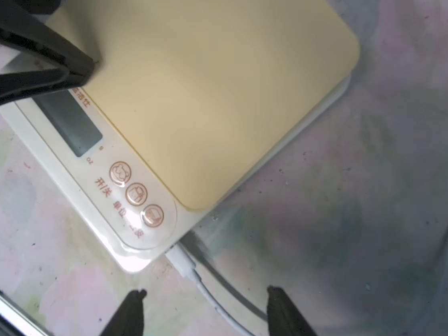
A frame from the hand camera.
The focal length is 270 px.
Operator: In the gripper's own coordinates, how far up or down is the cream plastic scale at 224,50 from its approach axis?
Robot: 2.6 in up.
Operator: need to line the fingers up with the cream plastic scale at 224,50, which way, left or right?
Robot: Right.
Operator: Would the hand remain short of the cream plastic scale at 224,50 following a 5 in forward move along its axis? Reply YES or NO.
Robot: NO.
